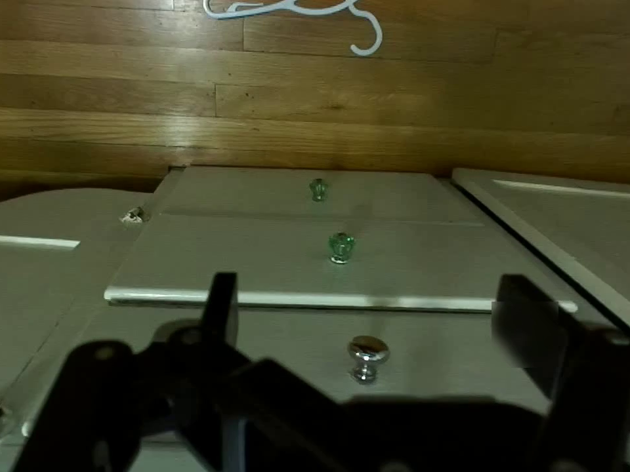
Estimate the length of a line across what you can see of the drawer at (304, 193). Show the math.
Physical span ≈ 45.1 cm
Edges: (172, 190), (456, 198)
Span in pixels = √((456 − 172)² + (198 − 190)²) = 284 px
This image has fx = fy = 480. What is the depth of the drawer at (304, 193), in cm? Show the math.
Depth = focal length × physical span / span in pixels = 480 × 45.1 / 284 = 76.2 cm
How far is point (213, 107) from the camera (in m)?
0.883
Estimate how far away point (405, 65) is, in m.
0.856
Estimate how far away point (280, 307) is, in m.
0.454
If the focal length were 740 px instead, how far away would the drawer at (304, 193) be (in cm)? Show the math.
Depth = focal length × physical span / span in pixels = 740 × 45.1 / 284 = 117.5 cm
